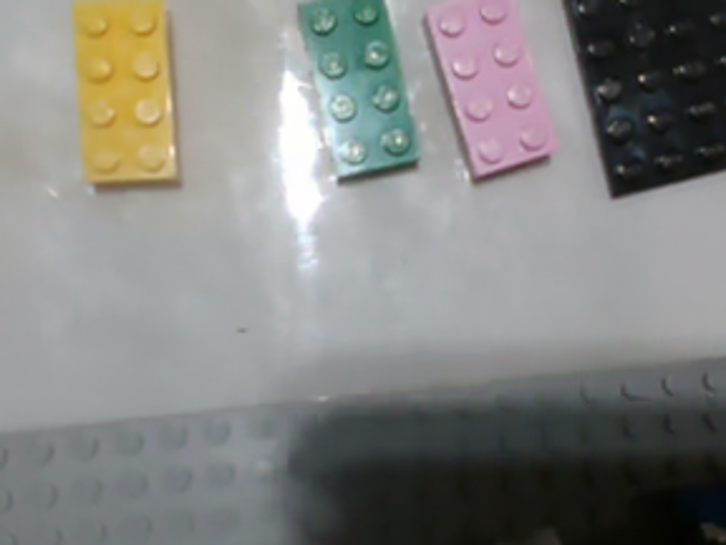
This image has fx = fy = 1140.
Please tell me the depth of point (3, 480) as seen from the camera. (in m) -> Around 0.212 meters
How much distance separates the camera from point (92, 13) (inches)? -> Around 8.1 inches
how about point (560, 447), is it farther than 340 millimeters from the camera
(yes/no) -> No
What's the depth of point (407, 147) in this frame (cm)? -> Around 20.8 centimeters
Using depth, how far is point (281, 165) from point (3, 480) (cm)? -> Around 7.7 centimeters
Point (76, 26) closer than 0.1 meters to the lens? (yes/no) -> No
